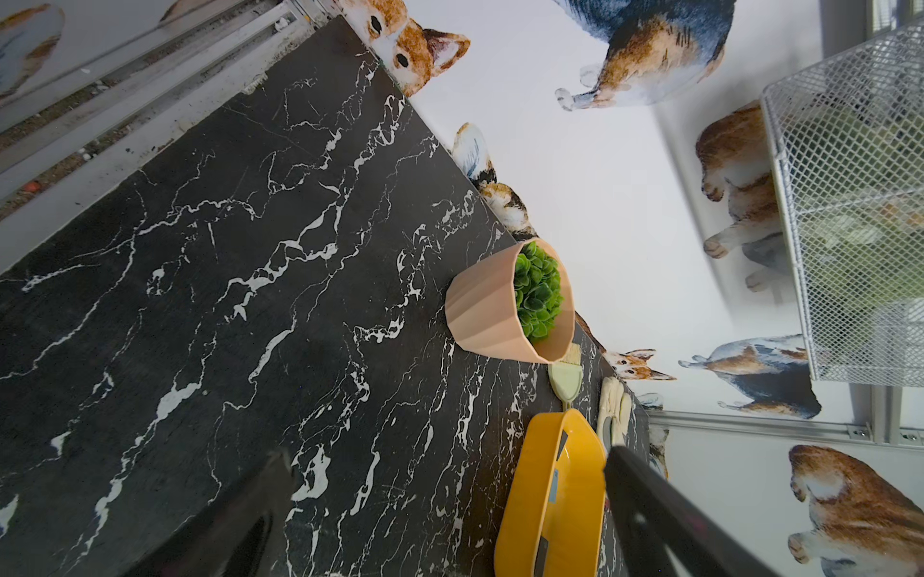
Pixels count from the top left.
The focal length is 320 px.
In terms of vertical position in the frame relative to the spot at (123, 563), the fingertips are further up.
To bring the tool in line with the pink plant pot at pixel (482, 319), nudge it right.
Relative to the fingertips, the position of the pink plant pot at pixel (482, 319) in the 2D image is higher.
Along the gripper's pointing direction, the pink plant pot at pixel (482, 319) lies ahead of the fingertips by 24.2 cm.
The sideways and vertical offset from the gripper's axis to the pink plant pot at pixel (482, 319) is 3.4 cm to the right and 10.9 cm down.
